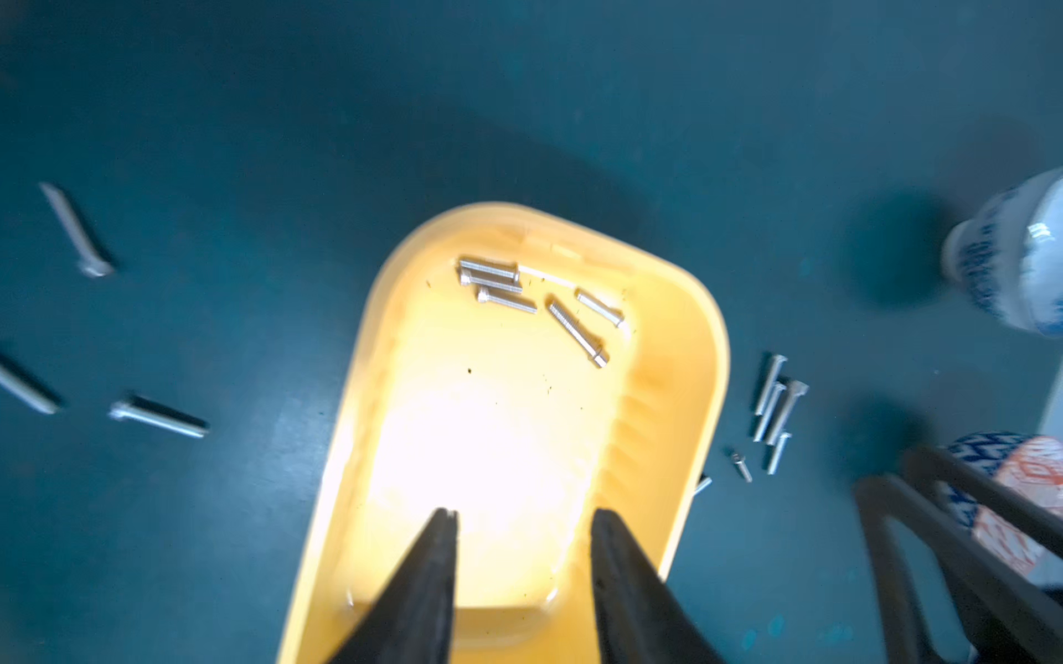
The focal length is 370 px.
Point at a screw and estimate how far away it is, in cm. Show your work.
Position in the image: (562, 314)
Edges: (550, 298), (605, 364)
Size in pixels = sqrt((605 - 550)^2 + (364 - 298)^2) = 86 px
Real size ≈ 5.0 cm
Distance from the camera = focal length * real size / size in pixels = 370 * 5.0 / 86 = 21.5 cm
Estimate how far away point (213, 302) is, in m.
0.171
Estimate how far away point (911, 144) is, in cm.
26.4
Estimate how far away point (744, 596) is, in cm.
28.6
